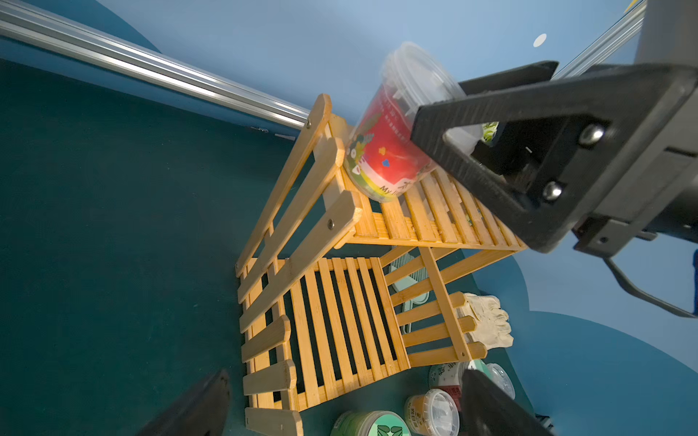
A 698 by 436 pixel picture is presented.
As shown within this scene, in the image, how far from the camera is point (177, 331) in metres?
0.302

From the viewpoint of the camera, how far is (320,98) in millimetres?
167

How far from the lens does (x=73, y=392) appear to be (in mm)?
238

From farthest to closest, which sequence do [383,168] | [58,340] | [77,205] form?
[77,205]
[58,340]
[383,168]

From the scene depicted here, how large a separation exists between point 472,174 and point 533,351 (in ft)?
2.556

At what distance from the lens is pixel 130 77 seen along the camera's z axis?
376 millimetres

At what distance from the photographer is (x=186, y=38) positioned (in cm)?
36.2

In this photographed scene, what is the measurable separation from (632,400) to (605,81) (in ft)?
2.586

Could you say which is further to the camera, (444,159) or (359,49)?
(359,49)

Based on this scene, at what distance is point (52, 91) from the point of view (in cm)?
33.3

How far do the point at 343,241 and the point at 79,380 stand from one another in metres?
0.308

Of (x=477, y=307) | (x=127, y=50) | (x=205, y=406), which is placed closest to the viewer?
(x=205, y=406)

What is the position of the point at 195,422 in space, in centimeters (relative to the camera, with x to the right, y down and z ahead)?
(-4.3, 4.9, 7.0)

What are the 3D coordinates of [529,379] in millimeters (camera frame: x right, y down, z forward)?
(506, 363, 664)

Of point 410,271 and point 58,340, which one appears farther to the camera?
point 410,271

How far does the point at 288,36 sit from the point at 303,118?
126 millimetres

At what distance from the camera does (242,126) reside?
1.593 feet

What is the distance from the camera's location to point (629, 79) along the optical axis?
0.245 feet

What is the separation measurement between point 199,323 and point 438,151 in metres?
0.340

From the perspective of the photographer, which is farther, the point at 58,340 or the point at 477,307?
the point at 477,307

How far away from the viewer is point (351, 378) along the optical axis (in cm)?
37.5

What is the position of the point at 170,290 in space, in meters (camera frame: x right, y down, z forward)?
(-0.224, 0.064, 0.316)

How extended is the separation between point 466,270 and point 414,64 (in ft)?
1.006
